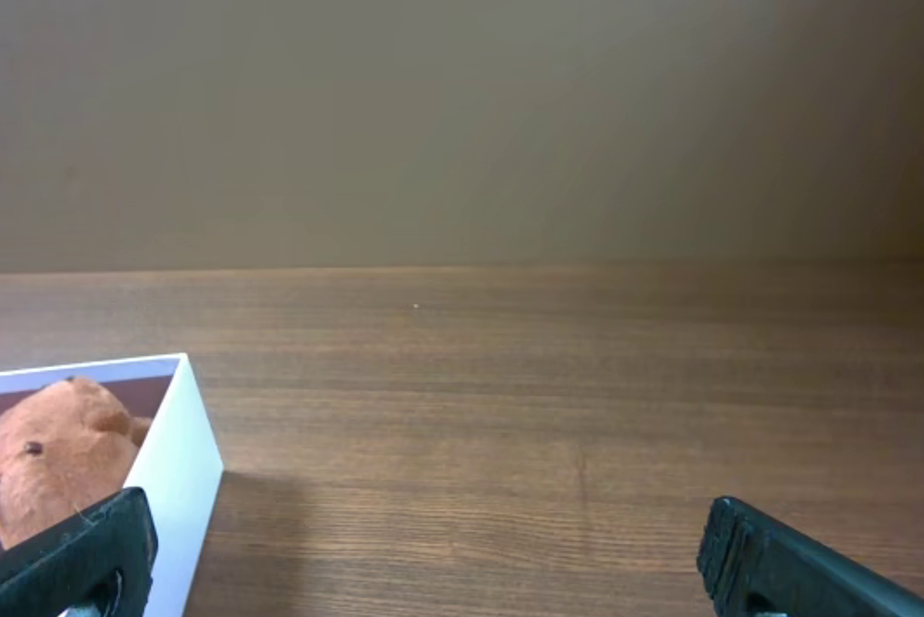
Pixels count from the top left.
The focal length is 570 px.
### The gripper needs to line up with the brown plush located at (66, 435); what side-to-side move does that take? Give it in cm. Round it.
Left: 17 cm

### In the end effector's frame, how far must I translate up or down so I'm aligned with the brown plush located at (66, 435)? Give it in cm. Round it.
Down: 9 cm

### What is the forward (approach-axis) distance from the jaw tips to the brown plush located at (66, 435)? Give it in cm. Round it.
Approx. 13 cm

